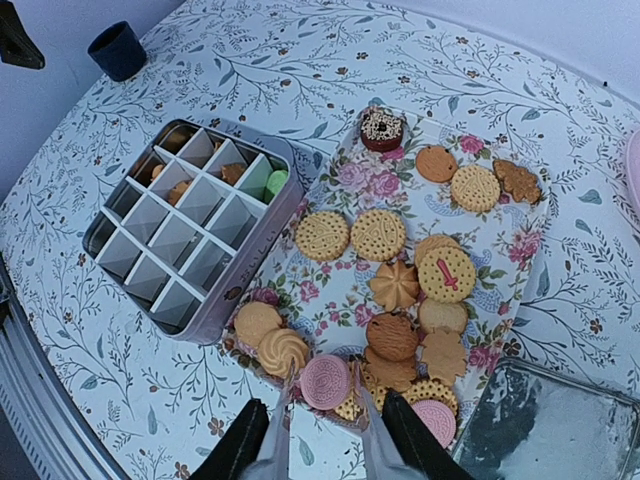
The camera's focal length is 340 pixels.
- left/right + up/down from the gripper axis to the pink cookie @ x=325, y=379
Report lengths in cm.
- 0.3 cm right; 11.6 cm down
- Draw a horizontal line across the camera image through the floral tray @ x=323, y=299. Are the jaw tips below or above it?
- below
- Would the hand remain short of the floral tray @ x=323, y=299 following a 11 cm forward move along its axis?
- yes
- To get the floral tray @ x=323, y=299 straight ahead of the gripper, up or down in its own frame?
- down
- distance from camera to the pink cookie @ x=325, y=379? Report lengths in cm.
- 24.7 cm
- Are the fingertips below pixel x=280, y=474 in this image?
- no
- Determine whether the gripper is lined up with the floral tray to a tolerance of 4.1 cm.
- no
